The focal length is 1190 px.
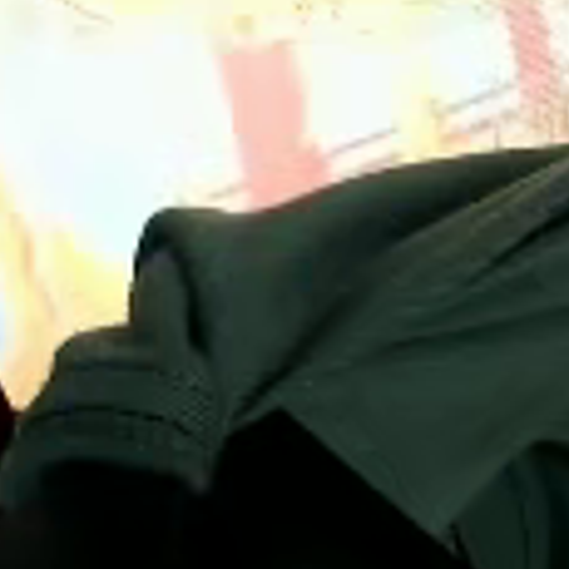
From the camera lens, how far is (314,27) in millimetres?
301

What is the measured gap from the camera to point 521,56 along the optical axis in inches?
11.87

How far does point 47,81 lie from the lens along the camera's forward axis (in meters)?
0.305

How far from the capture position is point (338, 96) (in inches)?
12.01

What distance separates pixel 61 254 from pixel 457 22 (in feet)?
0.391

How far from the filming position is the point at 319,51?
30.3cm

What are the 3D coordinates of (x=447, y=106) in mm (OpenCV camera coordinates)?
(41, -45, 305)

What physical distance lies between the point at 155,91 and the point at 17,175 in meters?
0.043

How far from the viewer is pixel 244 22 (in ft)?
0.988

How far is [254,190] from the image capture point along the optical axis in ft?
1.020

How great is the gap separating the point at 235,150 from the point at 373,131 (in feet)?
0.118

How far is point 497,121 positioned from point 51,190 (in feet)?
0.384

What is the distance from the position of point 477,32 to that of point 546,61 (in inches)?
0.74

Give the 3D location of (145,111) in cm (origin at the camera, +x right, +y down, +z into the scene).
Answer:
(-3.6, -4.5, 30.7)

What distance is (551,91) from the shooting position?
0.303m

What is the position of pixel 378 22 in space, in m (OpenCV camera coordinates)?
(0.024, -0.066, 0.301)

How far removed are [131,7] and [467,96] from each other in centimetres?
8.9

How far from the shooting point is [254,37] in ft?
0.991
